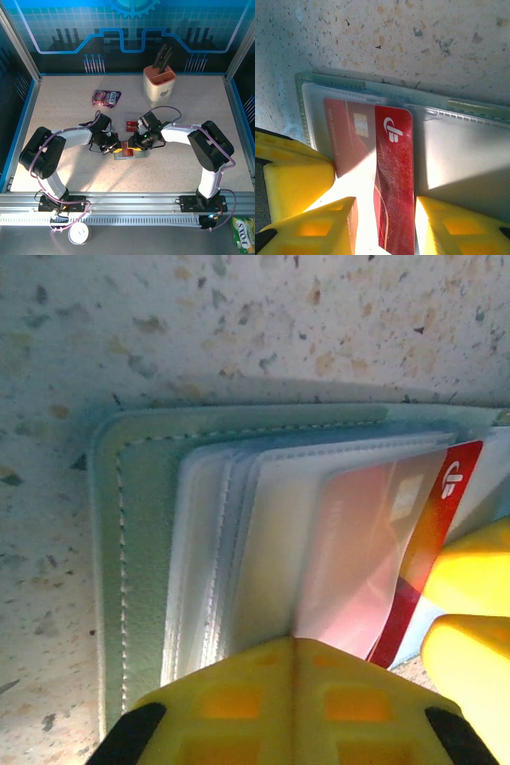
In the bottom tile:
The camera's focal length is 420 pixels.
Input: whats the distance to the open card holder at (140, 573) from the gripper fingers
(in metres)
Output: 0.045
